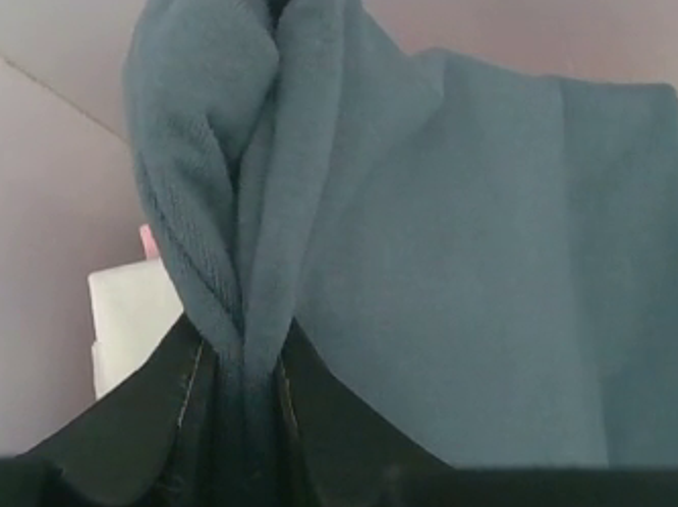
Need to know the nearer one: the spot at (x=100, y=446) or the spot at (x=1, y=290). -> the spot at (x=100, y=446)
what depth is the spot at (x=391, y=27) at -> 30.8 cm
Less than 10 cm between the lens and the spot at (x=450, y=78)? -> no
How far off is the spot at (x=577, y=7) from whoever took this picture? -> 29.3 cm
the depth at the spot at (x=381, y=448)? -> 8.3 cm
